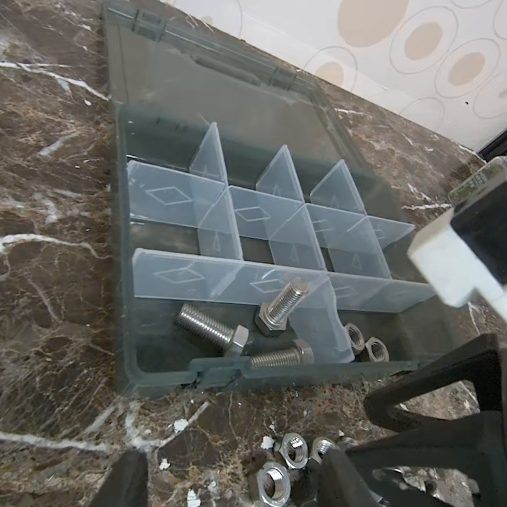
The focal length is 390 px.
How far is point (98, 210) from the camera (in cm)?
29.6
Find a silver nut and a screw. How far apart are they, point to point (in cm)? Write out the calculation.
Silver nut: at (294, 450), depth ≈ 27.1 cm
Screw: at (232, 339), depth ≈ 26.5 cm
Gap in the image plane ≈ 8.5 cm
Depth gap = 27.1 − 26.5 = 0.6 cm
Total distance = √(gap in the image plane² + depth gap²) = √(8.5² + 0.6²) = 8.5 cm
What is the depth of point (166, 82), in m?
0.41
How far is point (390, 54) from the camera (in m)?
0.64
